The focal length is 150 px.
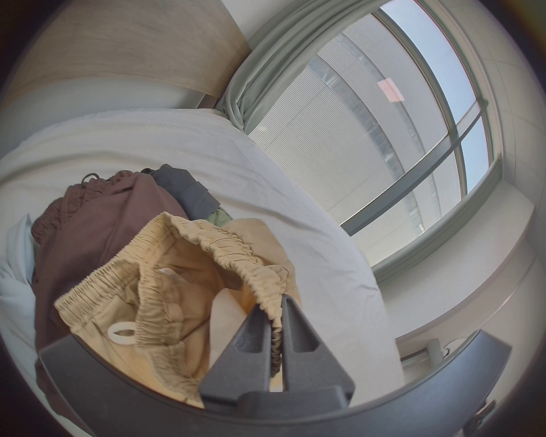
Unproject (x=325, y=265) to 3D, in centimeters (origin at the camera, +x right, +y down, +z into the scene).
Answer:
(21.2, 19.2, 55.6)

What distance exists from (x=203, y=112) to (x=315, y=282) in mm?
955

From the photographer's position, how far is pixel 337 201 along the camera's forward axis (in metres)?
1.33

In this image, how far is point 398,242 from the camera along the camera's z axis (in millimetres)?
1371

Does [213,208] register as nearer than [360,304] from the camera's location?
Yes

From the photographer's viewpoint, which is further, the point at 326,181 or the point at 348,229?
the point at 348,229

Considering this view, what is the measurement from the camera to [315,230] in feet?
2.32

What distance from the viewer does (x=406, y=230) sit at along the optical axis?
128.0cm

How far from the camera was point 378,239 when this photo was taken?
138.3 cm

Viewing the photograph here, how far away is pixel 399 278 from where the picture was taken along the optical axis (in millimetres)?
1454

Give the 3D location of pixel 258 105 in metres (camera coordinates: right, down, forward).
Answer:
(-0.092, -0.740, 0.815)

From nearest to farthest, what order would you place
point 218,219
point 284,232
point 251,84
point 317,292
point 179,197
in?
1. point 179,197
2. point 218,219
3. point 317,292
4. point 284,232
5. point 251,84

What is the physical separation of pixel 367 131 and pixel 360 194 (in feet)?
1.89

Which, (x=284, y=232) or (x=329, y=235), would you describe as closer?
(x=284, y=232)

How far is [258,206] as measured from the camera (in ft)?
1.52

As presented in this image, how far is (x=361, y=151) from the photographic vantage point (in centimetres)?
105.4

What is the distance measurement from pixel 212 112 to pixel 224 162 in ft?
1.78

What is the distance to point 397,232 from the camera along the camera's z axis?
130.8 cm

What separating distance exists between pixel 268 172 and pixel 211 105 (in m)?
0.66

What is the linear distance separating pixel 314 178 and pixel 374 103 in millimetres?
823

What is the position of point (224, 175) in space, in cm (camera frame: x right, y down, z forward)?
(-14.9, -13.3, 43.5)

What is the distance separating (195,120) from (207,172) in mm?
367

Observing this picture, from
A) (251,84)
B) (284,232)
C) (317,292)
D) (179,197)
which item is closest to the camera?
(179,197)
